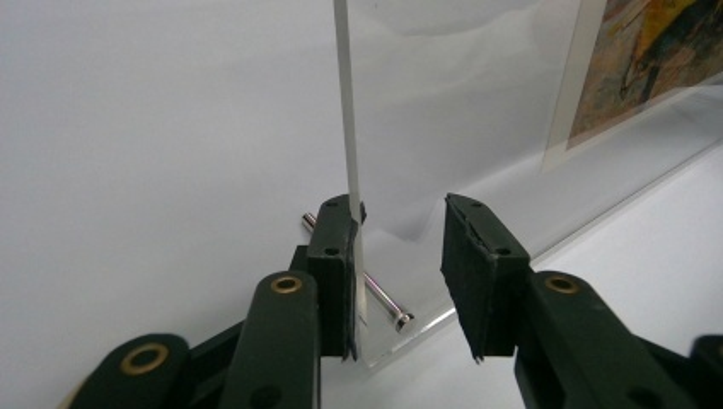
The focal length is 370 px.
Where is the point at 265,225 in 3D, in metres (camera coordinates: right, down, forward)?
(-0.042, 0.010, 0.163)

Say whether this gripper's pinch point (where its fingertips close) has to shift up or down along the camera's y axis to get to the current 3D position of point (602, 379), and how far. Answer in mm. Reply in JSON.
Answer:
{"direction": "down", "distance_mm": 17}

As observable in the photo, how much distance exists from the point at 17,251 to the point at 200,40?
0.164 metres

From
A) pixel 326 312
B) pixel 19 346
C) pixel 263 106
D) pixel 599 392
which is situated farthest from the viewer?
pixel 263 106

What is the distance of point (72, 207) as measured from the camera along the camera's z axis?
0.505 feet

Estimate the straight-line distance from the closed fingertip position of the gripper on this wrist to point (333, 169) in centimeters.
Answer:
8.4

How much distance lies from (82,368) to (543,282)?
140 millimetres

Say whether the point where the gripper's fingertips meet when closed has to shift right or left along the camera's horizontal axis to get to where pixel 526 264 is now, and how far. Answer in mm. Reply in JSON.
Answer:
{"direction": "right", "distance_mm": 22}

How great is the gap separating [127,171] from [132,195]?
0.015m

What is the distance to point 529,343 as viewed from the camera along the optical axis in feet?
0.233

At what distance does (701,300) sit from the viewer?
0.171 m

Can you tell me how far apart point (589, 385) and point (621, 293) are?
148mm

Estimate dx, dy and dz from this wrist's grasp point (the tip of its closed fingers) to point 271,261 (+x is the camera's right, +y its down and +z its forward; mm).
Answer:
(-47, 17, 40)

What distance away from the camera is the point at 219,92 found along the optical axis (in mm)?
212

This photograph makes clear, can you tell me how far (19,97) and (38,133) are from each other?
0.101 feet

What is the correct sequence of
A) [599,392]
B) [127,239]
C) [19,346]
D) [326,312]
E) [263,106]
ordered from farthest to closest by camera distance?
[263,106] > [127,239] > [19,346] > [326,312] > [599,392]

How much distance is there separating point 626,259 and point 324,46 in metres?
0.222

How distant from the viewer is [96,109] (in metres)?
0.190

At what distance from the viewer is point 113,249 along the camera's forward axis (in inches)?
5.72

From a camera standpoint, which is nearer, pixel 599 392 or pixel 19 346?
pixel 599 392

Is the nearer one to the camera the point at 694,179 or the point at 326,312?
the point at 326,312

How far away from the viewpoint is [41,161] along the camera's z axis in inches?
6.53

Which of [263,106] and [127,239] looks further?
[263,106]

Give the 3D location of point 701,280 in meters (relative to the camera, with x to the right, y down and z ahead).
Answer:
(0.166, 0.037, 0.178)

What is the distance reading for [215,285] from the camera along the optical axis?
14.2 centimetres

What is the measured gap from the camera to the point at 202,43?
0.784ft

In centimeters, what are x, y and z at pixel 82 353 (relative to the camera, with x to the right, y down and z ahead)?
(-9.2, 5.0, 12.2)
